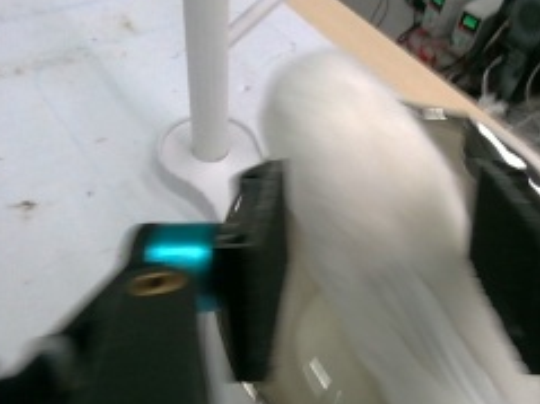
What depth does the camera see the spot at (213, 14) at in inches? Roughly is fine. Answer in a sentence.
It's 9 inches away.
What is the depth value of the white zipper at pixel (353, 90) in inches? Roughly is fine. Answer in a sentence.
This image doesn't seem to have a white zipper in it.
